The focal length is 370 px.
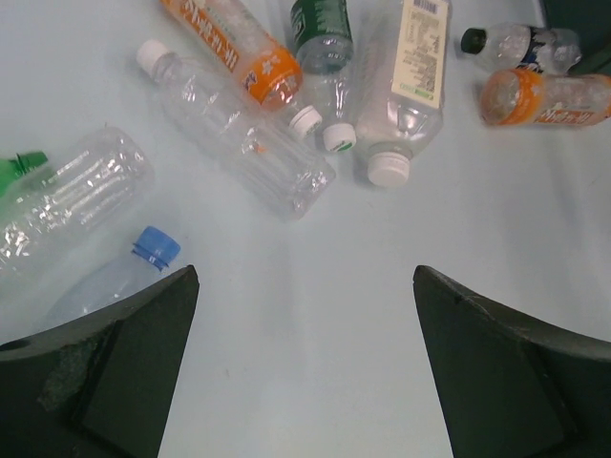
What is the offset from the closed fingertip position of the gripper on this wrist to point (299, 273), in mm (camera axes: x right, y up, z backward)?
(-7, -21, -206)

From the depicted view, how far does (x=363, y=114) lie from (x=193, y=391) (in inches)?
11.47

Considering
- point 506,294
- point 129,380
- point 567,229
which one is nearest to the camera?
point 129,380

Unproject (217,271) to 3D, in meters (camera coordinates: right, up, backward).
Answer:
(-0.082, -0.035, -0.336)

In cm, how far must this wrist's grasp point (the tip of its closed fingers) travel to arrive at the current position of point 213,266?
20.5

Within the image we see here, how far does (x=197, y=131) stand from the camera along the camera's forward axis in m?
0.35

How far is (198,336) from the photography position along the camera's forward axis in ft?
1.04

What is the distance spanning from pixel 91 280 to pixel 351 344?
0.23 metres

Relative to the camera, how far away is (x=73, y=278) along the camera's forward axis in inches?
11.92

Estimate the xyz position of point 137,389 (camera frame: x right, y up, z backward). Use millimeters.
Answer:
(-47, -44, -102)

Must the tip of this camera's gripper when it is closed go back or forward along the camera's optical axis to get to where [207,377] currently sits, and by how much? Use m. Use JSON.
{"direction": "forward", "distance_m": 0.161}

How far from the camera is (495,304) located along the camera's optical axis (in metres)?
0.10

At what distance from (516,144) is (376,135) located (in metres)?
0.24

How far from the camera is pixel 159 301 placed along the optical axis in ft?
0.38

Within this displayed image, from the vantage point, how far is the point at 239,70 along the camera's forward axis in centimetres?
34.2

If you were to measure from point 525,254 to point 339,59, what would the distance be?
30.4cm

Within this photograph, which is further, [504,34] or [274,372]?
[504,34]

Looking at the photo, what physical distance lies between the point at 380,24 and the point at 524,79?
0.587 feet

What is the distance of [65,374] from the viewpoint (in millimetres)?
73

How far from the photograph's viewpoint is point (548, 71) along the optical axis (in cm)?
48.2

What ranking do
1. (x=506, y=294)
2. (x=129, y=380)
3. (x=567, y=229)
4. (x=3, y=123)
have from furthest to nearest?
(x=567, y=229), (x=506, y=294), (x=3, y=123), (x=129, y=380)

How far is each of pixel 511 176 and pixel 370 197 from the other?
19.7 centimetres

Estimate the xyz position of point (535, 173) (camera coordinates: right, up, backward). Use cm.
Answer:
(28.8, 7.5, -47.1)

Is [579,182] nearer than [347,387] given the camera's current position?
No

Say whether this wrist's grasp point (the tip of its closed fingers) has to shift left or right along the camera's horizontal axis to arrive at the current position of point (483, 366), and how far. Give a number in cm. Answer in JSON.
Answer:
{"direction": "right", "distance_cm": 4.3}

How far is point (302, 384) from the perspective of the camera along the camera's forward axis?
330mm
